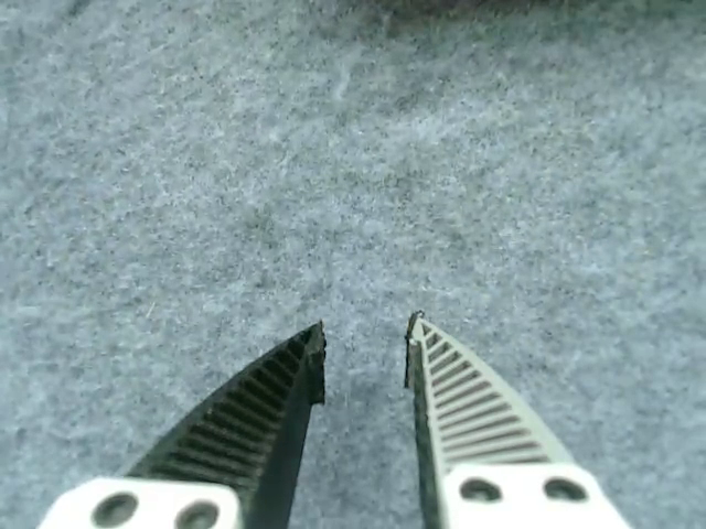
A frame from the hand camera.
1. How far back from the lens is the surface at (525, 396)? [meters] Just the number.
0.129
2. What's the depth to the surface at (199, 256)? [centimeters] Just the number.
14.3
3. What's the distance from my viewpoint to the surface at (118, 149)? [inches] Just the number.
5.9
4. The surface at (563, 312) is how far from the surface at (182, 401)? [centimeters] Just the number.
10.6
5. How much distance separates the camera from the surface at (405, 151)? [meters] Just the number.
0.139
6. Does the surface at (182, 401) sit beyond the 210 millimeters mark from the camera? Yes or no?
no
